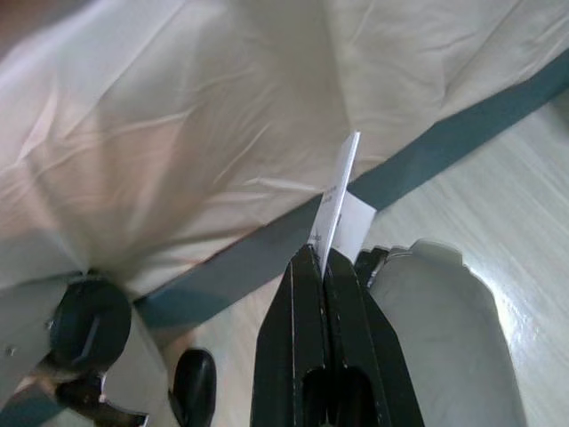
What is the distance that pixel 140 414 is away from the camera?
1.220 feet

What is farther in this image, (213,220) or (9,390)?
(213,220)

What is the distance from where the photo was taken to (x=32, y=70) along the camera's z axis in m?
0.211

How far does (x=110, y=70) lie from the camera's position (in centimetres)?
21.1

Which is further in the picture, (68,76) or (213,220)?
(213,220)

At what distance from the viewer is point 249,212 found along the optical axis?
1.186ft

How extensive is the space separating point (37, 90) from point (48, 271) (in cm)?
15.9

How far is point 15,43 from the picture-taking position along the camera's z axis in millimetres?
206

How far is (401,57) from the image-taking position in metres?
0.275

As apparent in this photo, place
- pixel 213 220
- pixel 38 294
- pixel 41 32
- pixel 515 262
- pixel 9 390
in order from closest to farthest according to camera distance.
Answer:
1. pixel 41 32
2. pixel 9 390
3. pixel 38 294
4. pixel 213 220
5. pixel 515 262

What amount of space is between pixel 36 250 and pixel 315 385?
0.290 metres

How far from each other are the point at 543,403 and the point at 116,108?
2.013 ft

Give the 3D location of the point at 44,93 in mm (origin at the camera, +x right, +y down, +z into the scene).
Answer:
(-144, -68, 213)

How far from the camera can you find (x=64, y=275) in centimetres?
30.9

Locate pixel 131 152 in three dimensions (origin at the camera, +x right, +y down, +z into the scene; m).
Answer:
(-0.106, -0.038, 0.248)

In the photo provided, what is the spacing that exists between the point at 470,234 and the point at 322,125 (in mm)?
382

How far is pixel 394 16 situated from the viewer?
24.9 cm

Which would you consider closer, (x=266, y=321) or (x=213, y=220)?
(x=266, y=321)

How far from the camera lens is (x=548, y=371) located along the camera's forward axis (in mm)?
485

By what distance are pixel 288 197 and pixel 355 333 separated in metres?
0.300

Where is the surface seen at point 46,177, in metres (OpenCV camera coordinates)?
(-0.159, -0.020, 0.238)

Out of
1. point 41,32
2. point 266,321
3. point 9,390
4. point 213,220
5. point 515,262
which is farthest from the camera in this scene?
point 515,262

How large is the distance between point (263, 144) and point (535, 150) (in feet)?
1.674
